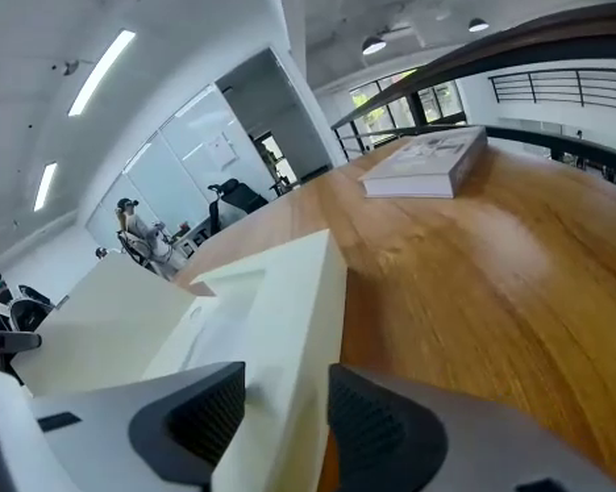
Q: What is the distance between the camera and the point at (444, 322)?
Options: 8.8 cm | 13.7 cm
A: 13.7 cm
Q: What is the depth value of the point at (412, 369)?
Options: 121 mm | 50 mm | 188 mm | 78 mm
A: 121 mm
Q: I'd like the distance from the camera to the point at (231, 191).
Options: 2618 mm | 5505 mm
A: 2618 mm
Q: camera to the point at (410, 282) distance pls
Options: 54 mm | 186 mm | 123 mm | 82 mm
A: 186 mm
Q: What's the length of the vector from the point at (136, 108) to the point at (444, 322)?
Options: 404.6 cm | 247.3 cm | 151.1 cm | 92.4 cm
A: 404.6 cm
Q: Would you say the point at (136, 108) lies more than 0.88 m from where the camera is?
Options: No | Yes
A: Yes
